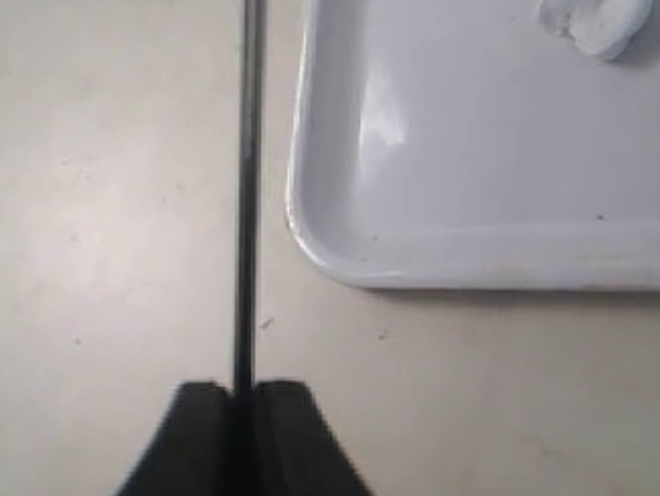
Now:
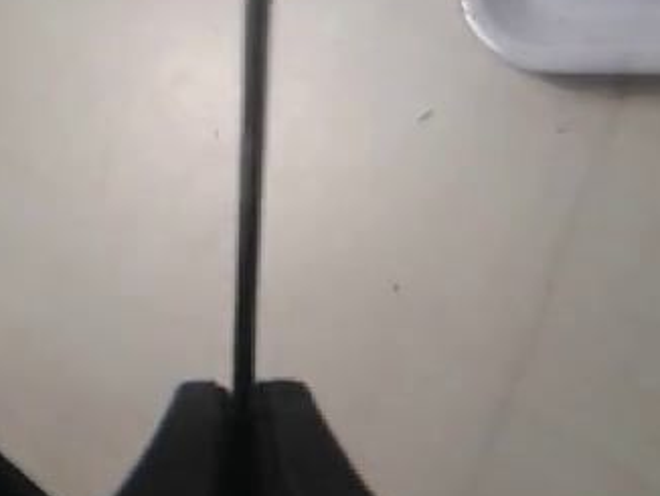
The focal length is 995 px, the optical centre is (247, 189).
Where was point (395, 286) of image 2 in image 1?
hidden
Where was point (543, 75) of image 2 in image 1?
[363, 289]
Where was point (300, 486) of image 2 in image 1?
on the gripper
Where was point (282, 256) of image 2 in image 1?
hidden
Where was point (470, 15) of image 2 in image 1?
[297, 234]
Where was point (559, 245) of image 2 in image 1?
[390, 445]
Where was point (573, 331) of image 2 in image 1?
out of view
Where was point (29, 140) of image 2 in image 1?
out of view
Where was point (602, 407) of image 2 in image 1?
out of view
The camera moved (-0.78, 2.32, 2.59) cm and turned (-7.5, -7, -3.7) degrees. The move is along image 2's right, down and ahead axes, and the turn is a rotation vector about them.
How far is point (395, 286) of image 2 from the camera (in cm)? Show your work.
In image 1: hidden, so can't triangulate
Depth by eye ≈ 27.2 cm
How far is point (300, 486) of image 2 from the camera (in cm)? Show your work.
In image 1: it moves with the camera, so can't triangulate
Depth by eye ≈ 9.0 cm
